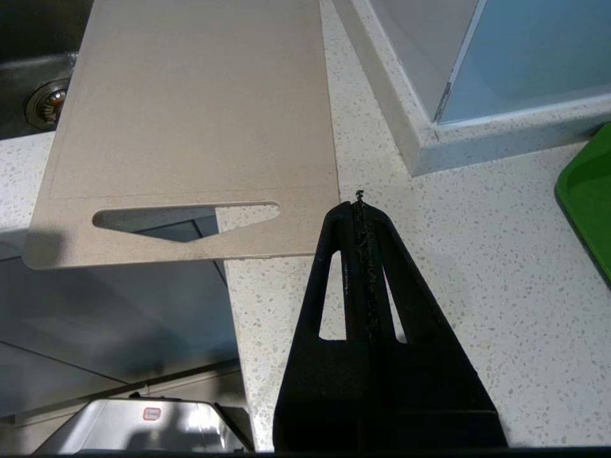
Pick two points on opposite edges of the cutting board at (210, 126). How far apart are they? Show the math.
Actual span ≈ 25.5 cm
Edges: (55, 135), (330, 120)
Span in pixels = √((330 - 55)² + (135 - 120)²) = 275 px
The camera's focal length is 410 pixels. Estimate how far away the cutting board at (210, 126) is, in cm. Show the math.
Distance from the camera = focal length · actual span / span in pixels = 410 · 25.5 / 275 = 38.0 cm
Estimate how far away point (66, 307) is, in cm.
52.5
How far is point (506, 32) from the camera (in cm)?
26.1
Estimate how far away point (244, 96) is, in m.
0.400
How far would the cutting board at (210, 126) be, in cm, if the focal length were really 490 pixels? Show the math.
Distance from the camera = focal length · actual span / span in pixels = 490 · 25.5 / 275 = 45.4 cm
